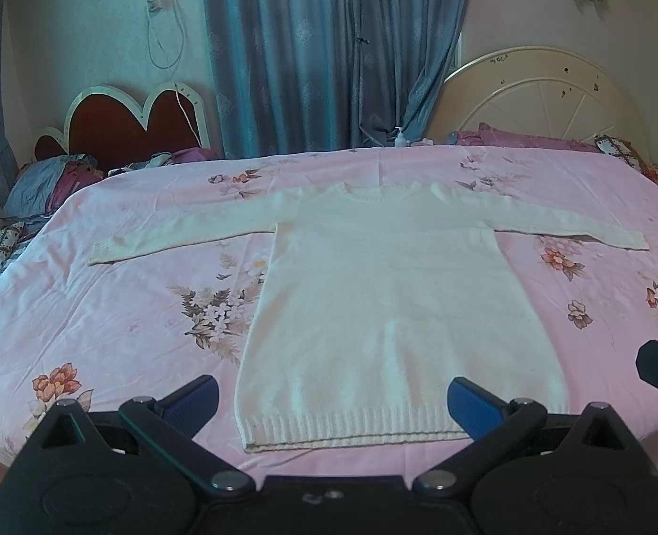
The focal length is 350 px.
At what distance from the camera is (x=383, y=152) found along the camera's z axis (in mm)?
875

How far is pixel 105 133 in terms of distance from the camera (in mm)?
1813

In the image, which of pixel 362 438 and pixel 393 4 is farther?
pixel 393 4

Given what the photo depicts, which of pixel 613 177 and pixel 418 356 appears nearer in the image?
pixel 418 356

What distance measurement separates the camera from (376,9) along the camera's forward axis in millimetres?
1479

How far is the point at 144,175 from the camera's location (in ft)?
2.92

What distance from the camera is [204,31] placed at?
155.3 cm

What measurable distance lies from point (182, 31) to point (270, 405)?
2.08 meters

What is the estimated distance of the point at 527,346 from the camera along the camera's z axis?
36.4 cm

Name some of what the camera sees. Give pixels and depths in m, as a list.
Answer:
- pink floral bed sheet [107, 316]: 0.460 m
- long-sleeved sweater [391, 306]: 0.438 m

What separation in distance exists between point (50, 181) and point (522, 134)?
9.299ft

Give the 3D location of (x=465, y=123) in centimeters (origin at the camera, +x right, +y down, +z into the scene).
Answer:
(79.3, -85.7, 184.0)

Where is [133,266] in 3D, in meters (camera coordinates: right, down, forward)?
(-0.349, -0.008, 0.561)

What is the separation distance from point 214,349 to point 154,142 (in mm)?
1954

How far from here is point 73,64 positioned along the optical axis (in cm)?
154.4

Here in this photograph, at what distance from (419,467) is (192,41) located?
215.7 cm

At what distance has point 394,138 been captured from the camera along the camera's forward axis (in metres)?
1.90

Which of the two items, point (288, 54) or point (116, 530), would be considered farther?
point (288, 54)
